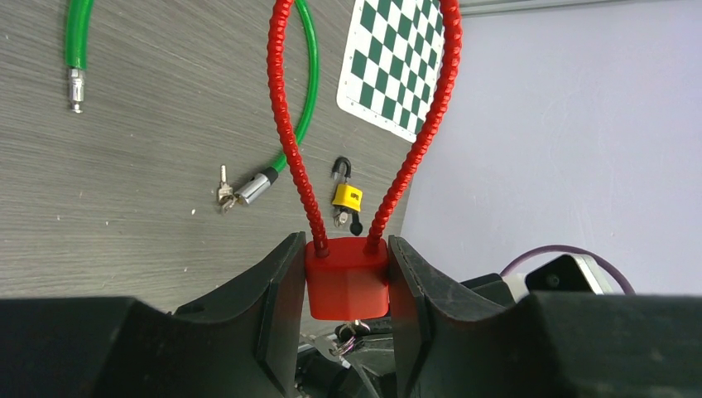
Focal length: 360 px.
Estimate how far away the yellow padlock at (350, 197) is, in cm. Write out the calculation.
Physical size ≈ 4.5 cm
Edges: (335, 193), (361, 200)
Size in pixels = √((361 − 335)² + (200 − 193)²) = 27 px
Distance = focal length × physical size / size in pixels = 360 × 4.5 / 27 = 60.0 cm
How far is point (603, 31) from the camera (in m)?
0.68
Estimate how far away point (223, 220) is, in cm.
40.4
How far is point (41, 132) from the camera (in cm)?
25.7
